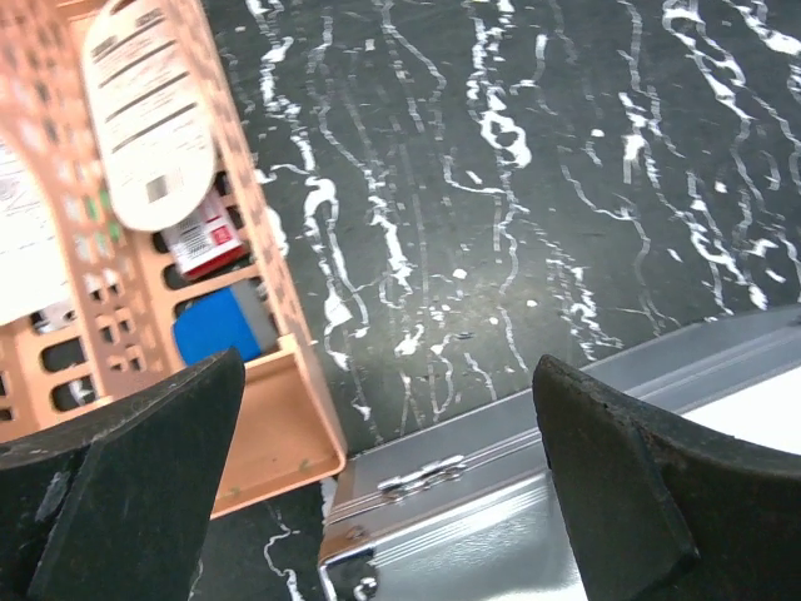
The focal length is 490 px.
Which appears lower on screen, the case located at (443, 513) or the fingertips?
In the photo, the case located at (443, 513) appears lower than the fingertips.
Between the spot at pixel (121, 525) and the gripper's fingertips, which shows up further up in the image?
The gripper's fingertips are further up in the image.
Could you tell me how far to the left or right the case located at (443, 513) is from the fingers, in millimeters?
Looks like 18 mm right.
